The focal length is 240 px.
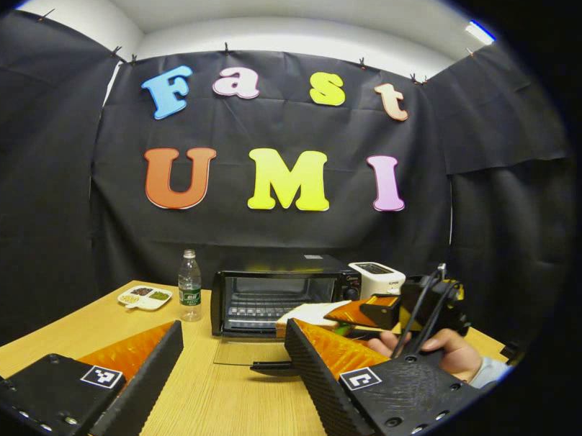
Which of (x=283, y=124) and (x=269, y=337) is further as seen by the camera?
(x=283, y=124)

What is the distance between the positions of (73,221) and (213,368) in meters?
0.790

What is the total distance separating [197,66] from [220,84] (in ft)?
0.662

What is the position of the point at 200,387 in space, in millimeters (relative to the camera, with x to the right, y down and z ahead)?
(-127, 320, 258)

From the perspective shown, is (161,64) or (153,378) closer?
(153,378)

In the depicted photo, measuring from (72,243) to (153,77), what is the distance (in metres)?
0.970

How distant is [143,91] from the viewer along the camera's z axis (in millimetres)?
776

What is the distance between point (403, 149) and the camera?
983 millimetres

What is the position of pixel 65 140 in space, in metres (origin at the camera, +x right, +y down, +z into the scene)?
(-0.808, -0.354, 0.492)

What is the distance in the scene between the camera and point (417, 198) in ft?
3.209

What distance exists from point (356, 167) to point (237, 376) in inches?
38.16

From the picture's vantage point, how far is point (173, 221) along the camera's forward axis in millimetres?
811

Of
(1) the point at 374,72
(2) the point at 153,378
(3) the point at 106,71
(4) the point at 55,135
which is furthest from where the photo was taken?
(1) the point at 374,72

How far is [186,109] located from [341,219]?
2.814 ft

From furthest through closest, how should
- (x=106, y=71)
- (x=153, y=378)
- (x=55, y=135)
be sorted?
(x=106, y=71) > (x=55, y=135) > (x=153, y=378)

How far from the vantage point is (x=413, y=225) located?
0.967 metres

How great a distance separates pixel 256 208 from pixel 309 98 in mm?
672

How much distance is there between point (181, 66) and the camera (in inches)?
32.51

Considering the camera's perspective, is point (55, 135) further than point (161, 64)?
No

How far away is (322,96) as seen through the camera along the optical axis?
3.267 feet

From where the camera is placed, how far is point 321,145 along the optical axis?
0.986 m

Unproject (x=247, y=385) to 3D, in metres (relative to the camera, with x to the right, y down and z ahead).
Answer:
(-0.053, 0.324, 0.290)

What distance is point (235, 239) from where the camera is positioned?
868 millimetres
